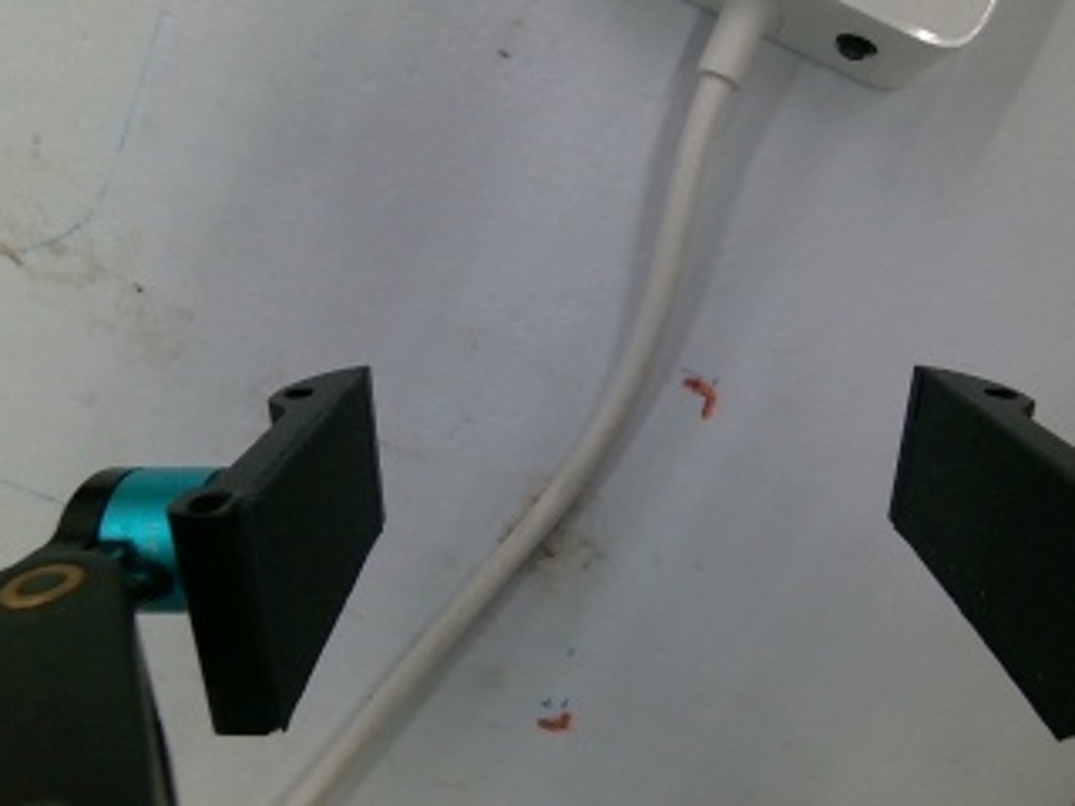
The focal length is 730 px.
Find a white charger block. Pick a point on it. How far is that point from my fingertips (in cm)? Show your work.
Where the fingertips would meet: pixel (636, 451), depth ~ 11.4 cm
White charger block: pixel (878, 41), depth ~ 14.8 cm
Ahead = object depth - fingertip depth = 14.8 - 11.4 = 3.4 cm
Right of the fingertips ~ 5.3 cm
Down from the fingertips ~ -8.2 cm
Total distance = sqrt(ahead**2 + right**2 + down**2) = sqrt(3.4**2 + 5.3**2 + (-8.2)**2) = 10.3 cm
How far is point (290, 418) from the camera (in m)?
0.091
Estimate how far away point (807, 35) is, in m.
0.158
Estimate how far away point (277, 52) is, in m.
0.168
